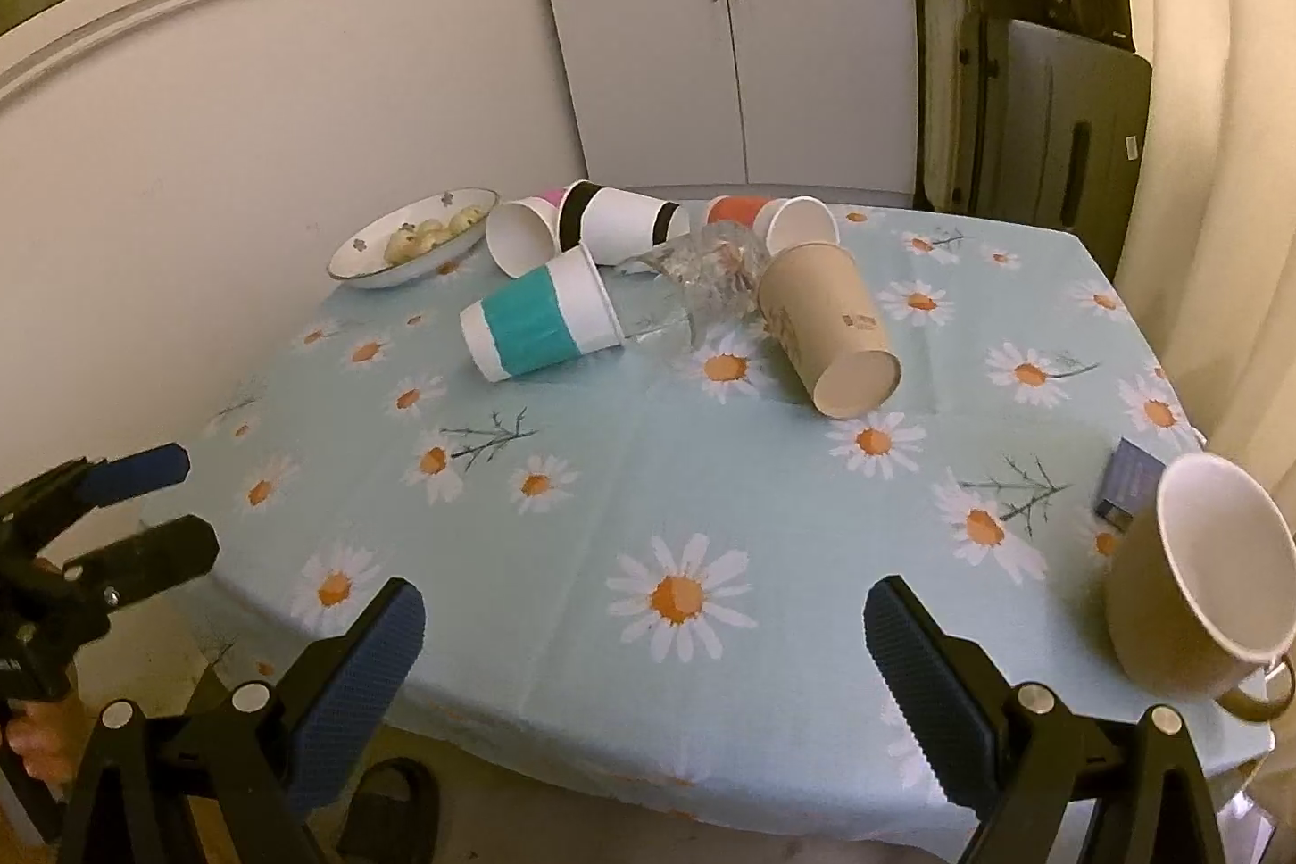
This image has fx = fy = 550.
Sweeping a vertical line from the image's left edge toward its right, would it reach the tan cup located at (818, 306) before the teal-banded cup located at (555, 314)? no
Which way, left or right in the camera view, would the teal-banded cup located at (555, 314) need to slide to close the horizontal gap with the tan cup located at (818, 306)? right
